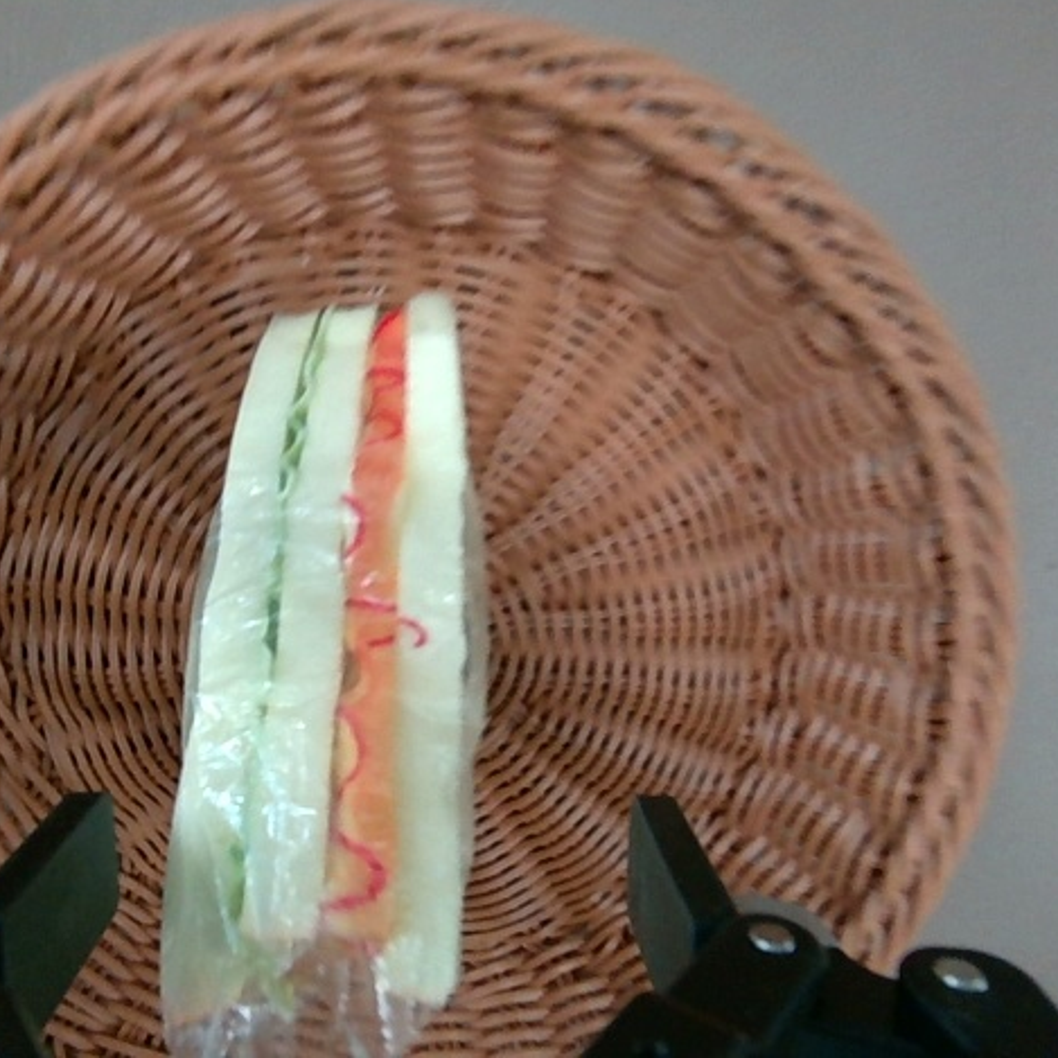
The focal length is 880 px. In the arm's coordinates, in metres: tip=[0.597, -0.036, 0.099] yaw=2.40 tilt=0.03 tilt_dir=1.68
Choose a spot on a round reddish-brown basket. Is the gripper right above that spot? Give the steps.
Round reddish-brown basket: pixel (754, 540)
Spot straight below the gripper: (378, 808)
Error right in the picture ~ 0.101 m
Error up in the picture ~ 0.033 m
Picture right, in the arm's axes = (cos(yaw), sin(yaw)) = (cos(2.40), sin(2.40)) = (-0.737, 0.675)
Picture up, in the arm's axes = (-sin(yaw), cos(yaw)) = (-0.675, -0.737)
Move = error right * picture right + error up * picture up = 0.101 * (-0.737, 0.675) + 0.033 * (-0.675, -0.737) = (-0.097, 0.044) m
Goal = tip + move = (0.597, -0.036) + (-0.097, 0.044) = (0.500, 0.008) m
Length of the move = sqrt((-0.097)**2 + 0.044**2) = 0.107 m
Lined up (within 0.02 m)? 0.107 >= 0.02, so no
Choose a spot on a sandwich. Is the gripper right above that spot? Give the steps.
Sandwich: pixel (337, 653)
Spot straight below the gripper: (378, 808)
Error right in the picture ~ -0.006 m
Error up in the picture ~ 0.031 m
Picture right, in the arm's axes = (cos(yaw), sin(yaw)) = (cos(2.40), sin(2.40)) = (-0.737, 0.675)
Picture up, in the arm's axes = (-sin(yaw), cos(yaw)) = (-0.675, -0.737)
Move = error right * picture right + error up * picture up = -0.006 * (-0.737, 0.675) + 0.031 * (-0.675, -0.737) = (-0.017, -0.027) m
Goal = tip + move = (0.597, -0.036) + (-0.017, -0.027) = (0.580, -0.063) m
Length of the move = sqrt((-0.017)**2 + (-0.027)**2) = 0.032 m
Lined up (within 0.02 m)? 0.032 >= 0.02, so no
